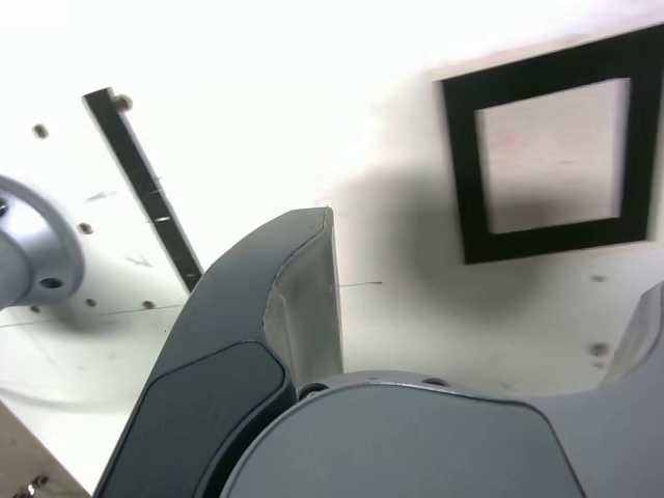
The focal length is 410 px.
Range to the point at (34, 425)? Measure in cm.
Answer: Its depth is about 42.8 cm.
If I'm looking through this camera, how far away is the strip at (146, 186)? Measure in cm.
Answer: Roughly 25.1 cm from the viewpoint.
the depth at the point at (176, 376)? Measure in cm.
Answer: Estimated at 7.0 cm.
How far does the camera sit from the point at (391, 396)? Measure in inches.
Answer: Its depth is about 2.3 in.
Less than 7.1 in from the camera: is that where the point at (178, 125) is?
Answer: nope
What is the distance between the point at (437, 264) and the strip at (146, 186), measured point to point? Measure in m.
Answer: The distance is about 0.185 m.
